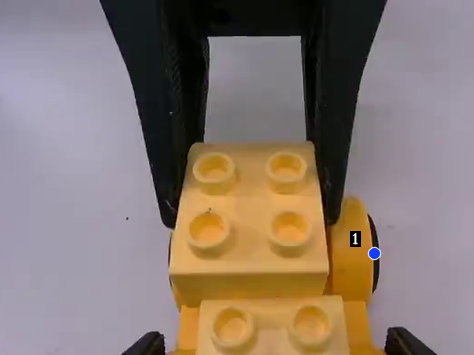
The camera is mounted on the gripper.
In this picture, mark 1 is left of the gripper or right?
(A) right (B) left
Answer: A
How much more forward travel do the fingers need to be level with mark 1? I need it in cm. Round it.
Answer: 2 cm
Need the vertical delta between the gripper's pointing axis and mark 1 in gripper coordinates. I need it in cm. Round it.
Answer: 2 cm up
